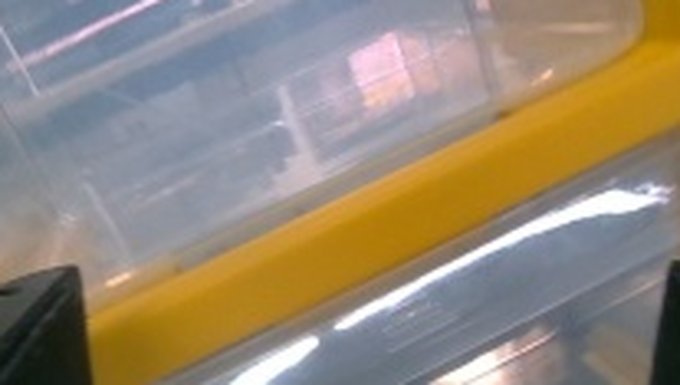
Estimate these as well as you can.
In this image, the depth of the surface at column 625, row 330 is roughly 146 millimetres.
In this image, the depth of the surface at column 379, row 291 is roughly 116 millimetres.
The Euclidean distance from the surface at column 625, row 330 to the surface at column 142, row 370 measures 97 millimetres.
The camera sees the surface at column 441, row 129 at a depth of 122 millimetres.
